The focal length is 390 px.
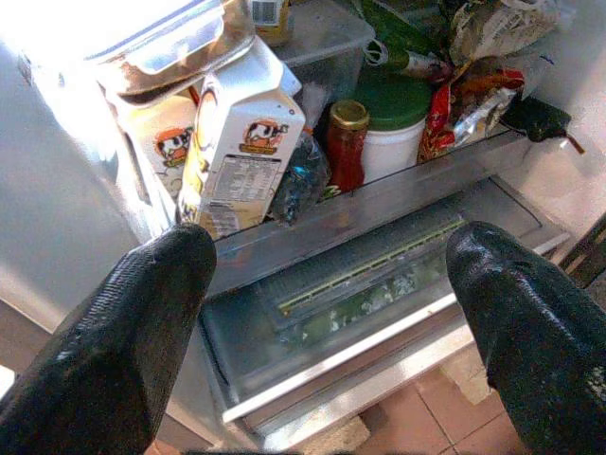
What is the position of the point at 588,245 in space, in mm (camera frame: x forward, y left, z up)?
(490, -363, -25)

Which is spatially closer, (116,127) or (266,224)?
(116,127)

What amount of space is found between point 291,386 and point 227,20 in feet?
1.134

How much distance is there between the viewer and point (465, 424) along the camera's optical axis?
0.718m

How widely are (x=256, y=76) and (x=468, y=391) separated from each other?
69.9cm

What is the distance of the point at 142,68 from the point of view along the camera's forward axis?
0.859 feet

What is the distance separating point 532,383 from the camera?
66 mm

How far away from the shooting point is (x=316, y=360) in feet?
1.395

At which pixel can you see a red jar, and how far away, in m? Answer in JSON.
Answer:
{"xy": [346, 141], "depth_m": 0.377}

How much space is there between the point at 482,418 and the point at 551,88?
1.951ft

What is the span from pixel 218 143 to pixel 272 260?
0.572 ft

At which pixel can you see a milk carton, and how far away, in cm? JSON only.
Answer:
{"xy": [241, 141], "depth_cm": 30.7}

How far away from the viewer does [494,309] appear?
0.078 m

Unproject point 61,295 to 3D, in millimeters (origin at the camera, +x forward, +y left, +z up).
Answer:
(161, 102, -29)

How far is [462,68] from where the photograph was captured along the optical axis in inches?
16.05

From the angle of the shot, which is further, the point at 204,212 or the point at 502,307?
the point at 204,212

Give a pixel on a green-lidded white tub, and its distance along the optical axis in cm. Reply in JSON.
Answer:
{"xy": [399, 123], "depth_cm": 39.8}

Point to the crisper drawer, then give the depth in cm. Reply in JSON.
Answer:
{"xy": [360, 284], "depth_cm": 47.8}

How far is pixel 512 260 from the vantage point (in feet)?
0.255

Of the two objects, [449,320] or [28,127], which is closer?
[28,127]

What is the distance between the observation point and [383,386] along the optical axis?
653 millimetres
